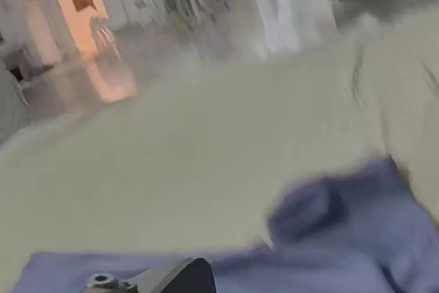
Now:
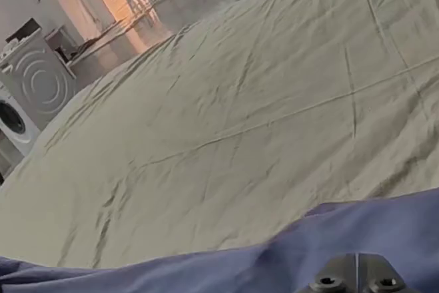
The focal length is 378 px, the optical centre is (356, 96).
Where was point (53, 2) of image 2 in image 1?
[20, 17]
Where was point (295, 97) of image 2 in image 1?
[231, 209]
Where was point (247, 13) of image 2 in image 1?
[200, 91]
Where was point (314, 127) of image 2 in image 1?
[244, 249]
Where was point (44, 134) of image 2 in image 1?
out of view
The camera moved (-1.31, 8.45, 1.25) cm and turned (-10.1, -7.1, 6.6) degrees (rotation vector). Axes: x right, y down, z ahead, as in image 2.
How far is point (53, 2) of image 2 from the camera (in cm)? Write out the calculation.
Same point in image 1: (20, 17)
Lens distortion: too large to triangulate
Estimated depth ≈ 577.3 cm
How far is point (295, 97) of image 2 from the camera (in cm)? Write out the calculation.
Same point in image 1: (231, 209)
Lens distortion: too large to triangulate
Estimated depth ≈ 53.6 cm
